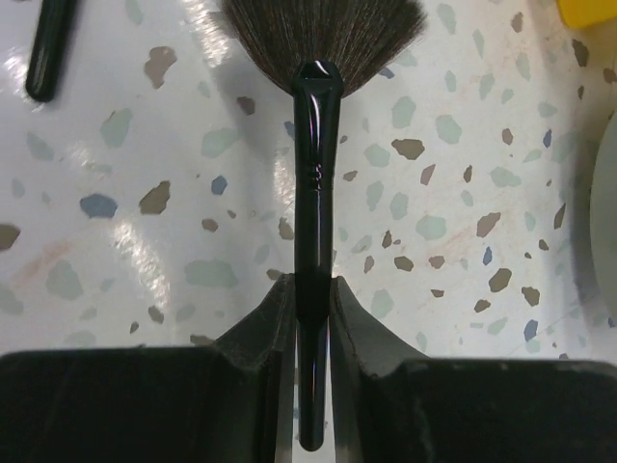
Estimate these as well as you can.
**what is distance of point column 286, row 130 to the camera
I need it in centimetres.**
approx. 19.7 centimetres

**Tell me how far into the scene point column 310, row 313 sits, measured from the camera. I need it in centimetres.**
approx. 13.6 centimetres

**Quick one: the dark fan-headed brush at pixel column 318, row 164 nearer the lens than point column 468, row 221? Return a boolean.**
true

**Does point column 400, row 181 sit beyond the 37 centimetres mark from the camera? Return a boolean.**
false

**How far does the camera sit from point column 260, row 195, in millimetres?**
approx. 199 millimetres

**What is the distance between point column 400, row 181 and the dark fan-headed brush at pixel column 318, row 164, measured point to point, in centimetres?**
approx. 9.9 centimetres

